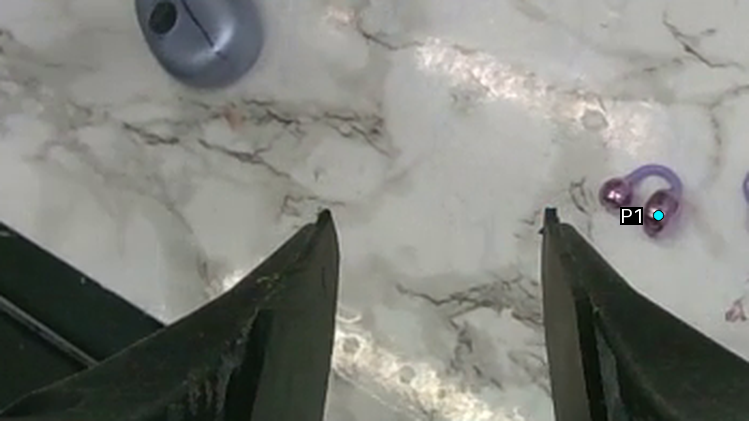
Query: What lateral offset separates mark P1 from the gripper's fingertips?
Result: 2.8 in to the right
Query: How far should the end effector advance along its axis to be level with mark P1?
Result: 3.4 in
